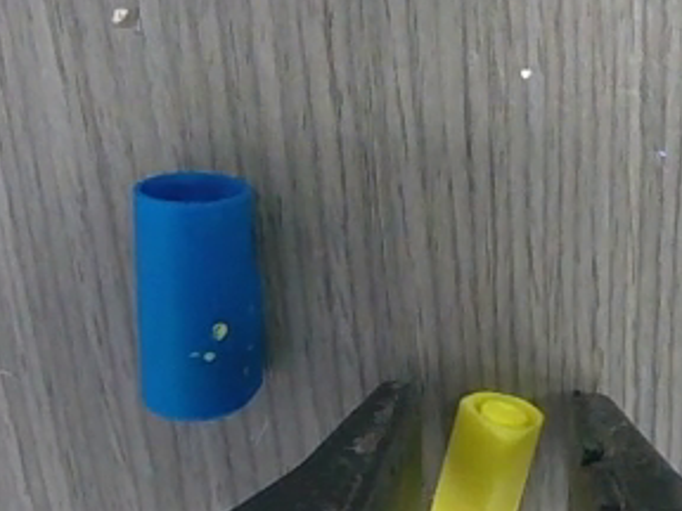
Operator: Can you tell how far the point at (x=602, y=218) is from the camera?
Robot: 14 centimeters
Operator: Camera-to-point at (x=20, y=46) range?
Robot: 14 centimeters
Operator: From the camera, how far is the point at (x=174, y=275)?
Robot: 13 centimeters
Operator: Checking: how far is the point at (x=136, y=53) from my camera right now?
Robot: 14 centimeters
